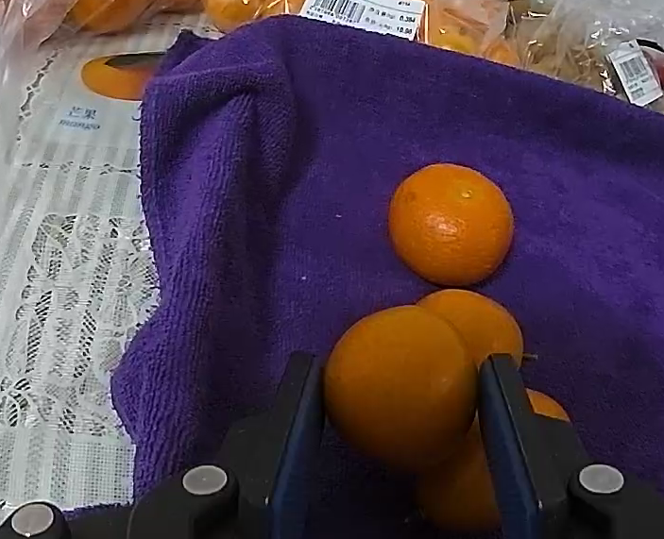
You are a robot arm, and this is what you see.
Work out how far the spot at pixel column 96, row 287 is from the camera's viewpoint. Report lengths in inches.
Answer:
about 6.5 inches
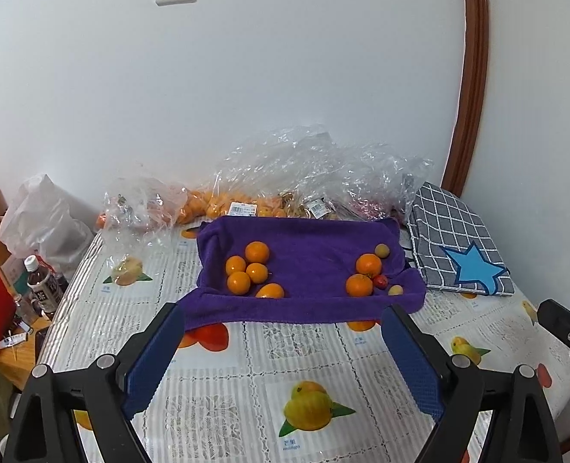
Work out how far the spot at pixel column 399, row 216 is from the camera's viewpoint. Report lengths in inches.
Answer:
about 21.8 inches
